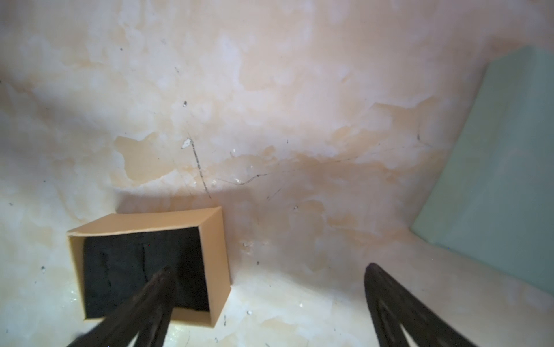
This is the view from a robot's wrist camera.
the box near (206, 218) left-right relation to gripper ... left
camera range to the box near (206, 218) ... 10 cm
EE-frame vertical error the box near (206, 218) ... 2 cm up
